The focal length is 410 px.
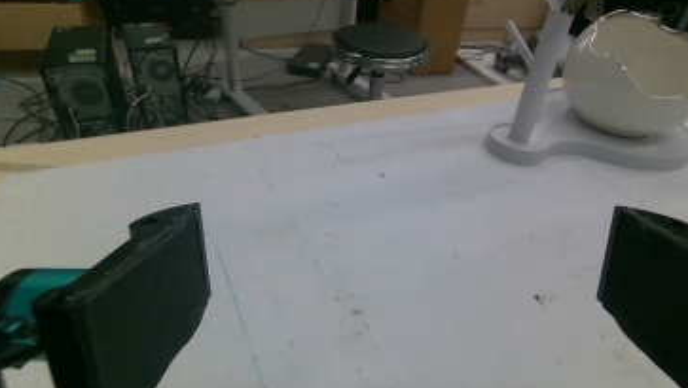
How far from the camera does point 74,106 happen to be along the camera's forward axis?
1266 mm

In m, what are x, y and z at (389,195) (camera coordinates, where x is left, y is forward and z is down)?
(-0.036, 0.324, 0.002)

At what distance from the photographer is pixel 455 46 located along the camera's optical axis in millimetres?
2351

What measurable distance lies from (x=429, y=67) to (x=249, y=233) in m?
2.287

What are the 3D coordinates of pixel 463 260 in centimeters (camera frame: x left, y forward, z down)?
(-8.0, 27.0, 4.4)

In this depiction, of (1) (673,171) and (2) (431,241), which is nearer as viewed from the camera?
(2) (431,241)

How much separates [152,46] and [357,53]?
2.400 ft

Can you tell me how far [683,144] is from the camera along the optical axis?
412 millimetres

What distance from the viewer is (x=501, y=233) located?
29.5 cm

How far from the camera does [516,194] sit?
1.114 feet

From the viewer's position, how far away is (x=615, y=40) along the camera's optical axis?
42.1 centimetres

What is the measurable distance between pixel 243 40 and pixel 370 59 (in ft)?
4.857

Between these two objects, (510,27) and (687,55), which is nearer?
(510,27)

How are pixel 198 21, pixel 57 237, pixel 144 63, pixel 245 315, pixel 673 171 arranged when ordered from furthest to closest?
1. pixel 198 21
2. pixel 144 63
3. pixel 673 171
4. pixel 57 237
5. pixel 245 315

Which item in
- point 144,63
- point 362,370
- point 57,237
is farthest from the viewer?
point 144,63

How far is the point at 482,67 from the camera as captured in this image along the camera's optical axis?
8.177 feet

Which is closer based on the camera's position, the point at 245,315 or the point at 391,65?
the point at 245,315

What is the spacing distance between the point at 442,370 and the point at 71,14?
7.600 ft

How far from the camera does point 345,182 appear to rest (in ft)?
1.095

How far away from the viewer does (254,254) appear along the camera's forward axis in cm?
26.0

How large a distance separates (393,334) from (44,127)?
5.984ft

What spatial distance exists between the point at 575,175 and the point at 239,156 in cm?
30.4

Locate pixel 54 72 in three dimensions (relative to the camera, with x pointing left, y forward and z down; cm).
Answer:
(82.3, 119.4, -34.5)
